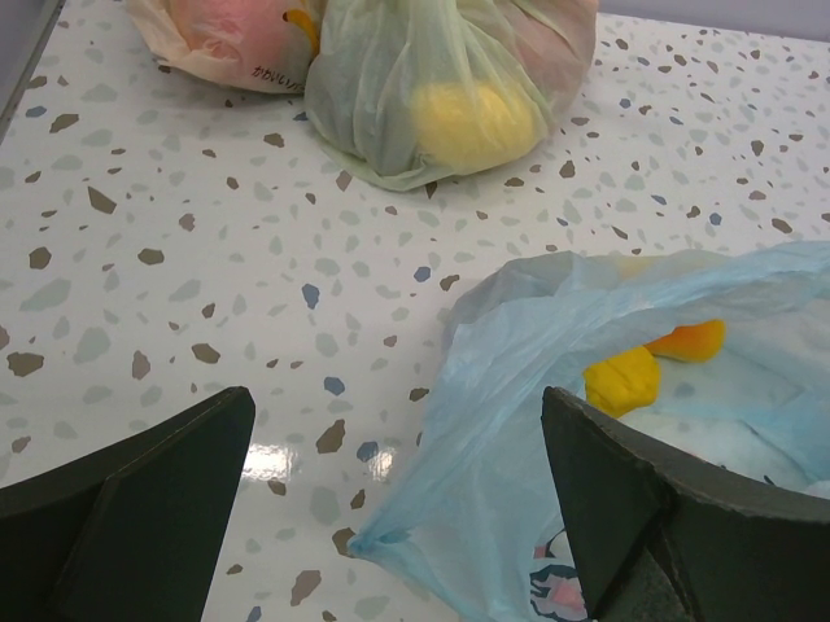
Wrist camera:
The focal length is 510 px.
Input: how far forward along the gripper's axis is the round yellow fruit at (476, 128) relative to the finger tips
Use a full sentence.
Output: The forward offset of the round yellow fruit at (476, 128) from the gripper's fingertips along the gripper's pointing direction is 26.9 centimeters.
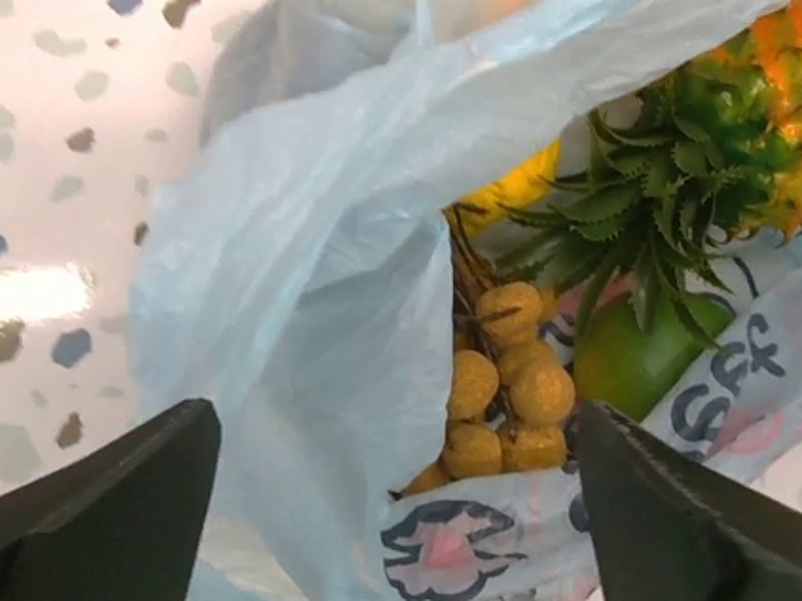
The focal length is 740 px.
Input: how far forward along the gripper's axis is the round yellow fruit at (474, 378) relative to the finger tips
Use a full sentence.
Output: The forward offset of the round yellow fruit at (474, 378) from the gripper's fingertips along the gripper's pointing direction is 6.6 centimeters.
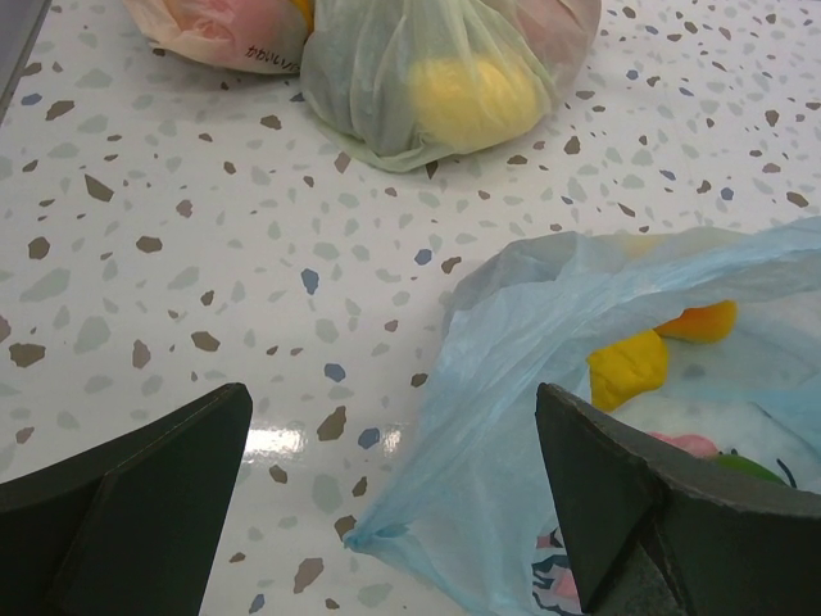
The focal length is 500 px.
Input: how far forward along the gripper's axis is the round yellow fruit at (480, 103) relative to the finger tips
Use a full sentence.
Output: The forward offset of the round yellow fruit at (480, 103) from the gripper's fingertips along the gripper's pointing direction is 26.7 centimeters.
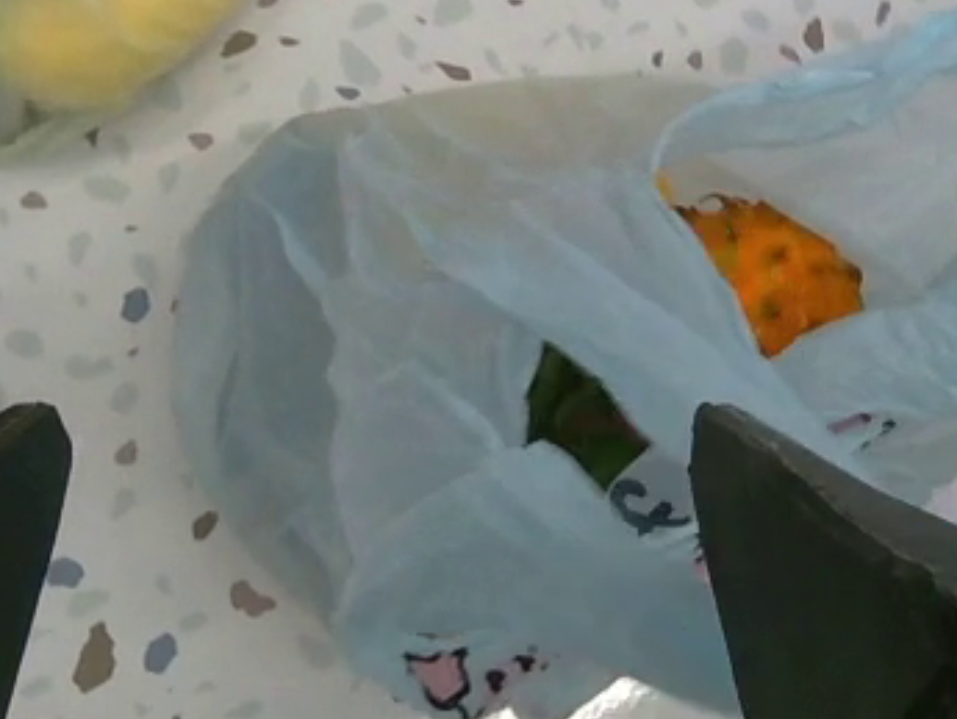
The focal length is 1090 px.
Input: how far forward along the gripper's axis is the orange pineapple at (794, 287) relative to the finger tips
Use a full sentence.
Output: The forward offset of the orange pineapple at (794, 287) from the gripper's fingertips along the gripper's pointing direction is 16.6 centimeters.
